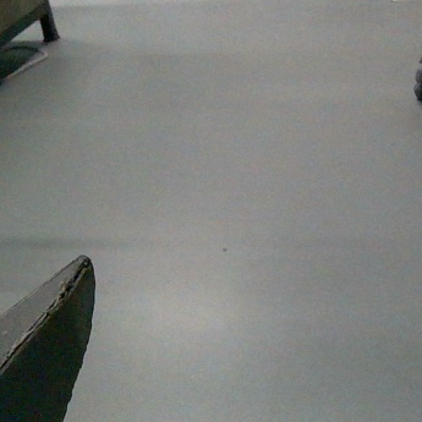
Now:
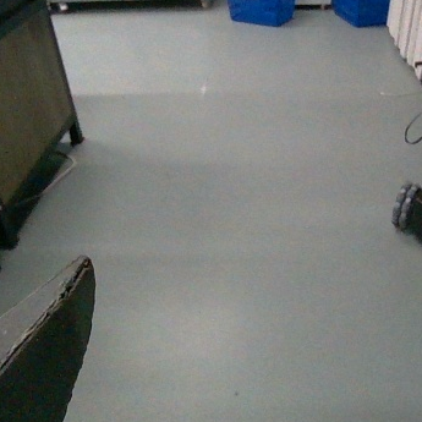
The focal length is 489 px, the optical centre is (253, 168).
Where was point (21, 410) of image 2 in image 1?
on the gripper
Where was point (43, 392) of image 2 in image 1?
on the gripper
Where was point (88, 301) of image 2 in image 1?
on the gripper
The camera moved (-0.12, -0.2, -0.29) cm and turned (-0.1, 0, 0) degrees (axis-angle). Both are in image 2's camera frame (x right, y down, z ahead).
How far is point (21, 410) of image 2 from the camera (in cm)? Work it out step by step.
Match in image 1: it moves with the camera, so can't triangulate
Depth ≈ 7.4 cm
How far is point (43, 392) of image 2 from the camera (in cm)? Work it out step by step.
Match in image 1: it moves with the camera, so can't triangulate
Depth ≈ 8.0 cm
